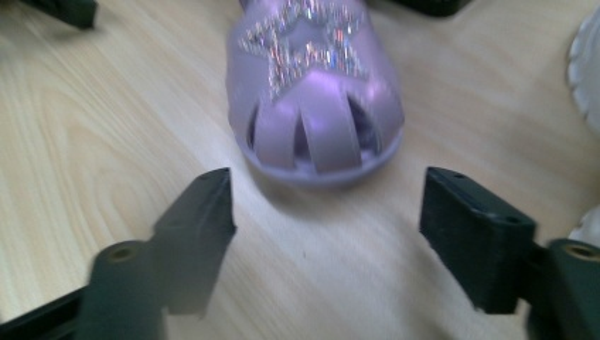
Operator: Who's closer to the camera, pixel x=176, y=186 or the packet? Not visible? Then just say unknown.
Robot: unknown
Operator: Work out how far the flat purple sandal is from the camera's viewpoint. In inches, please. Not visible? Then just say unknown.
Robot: It's about 4.0 inches away.
